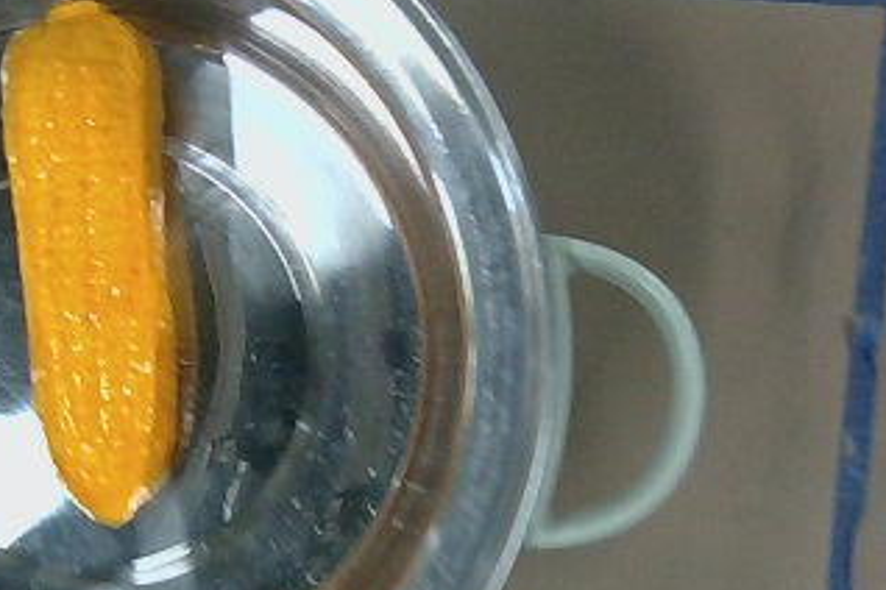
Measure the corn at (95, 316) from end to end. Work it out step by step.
Real span ≈ 13.6 cm
Edges: (75, 0), (109, 525)
Span in the image = sqrt((109 - 75)^2 + (525 - 0)^2) = 526 px
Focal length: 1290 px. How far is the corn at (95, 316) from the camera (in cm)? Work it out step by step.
Depth = focal length * real span / span in the image = 1290 * 13.6 / 526 = 33.4 cm
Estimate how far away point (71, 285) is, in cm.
32.3
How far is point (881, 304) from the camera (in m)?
0.409
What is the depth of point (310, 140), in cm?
35.3
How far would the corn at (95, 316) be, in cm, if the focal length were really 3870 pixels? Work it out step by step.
Depth = focal length * real span / span in the image = 3870 * 13.6 / 526 = 100.1 cm
